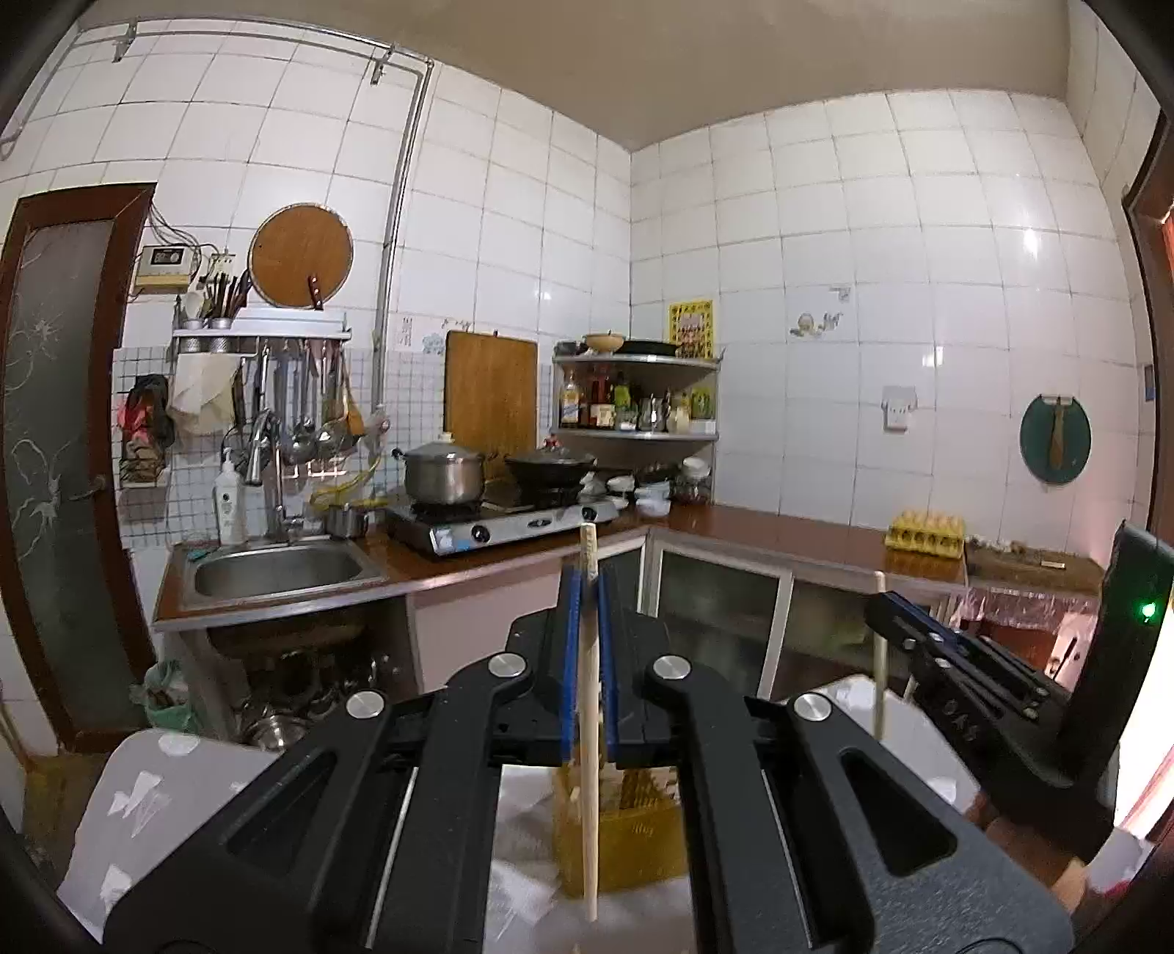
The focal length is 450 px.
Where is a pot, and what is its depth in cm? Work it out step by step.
Location: (442, 475)
Edges: (434, 441), (454, 503)
Apparent span = sqrt((454 - 434)^2 + (503 - 441)^2) = 65 px
Physical span: about 18.8 cm
Depth = focal length * physical span / apparent span = 450 * 18.8 / 65 = 130.2 cm
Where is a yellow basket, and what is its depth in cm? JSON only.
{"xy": [642, 842], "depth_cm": 25.6}
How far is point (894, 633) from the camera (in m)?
0.171
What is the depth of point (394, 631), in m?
1.045
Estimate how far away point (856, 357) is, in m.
1.554
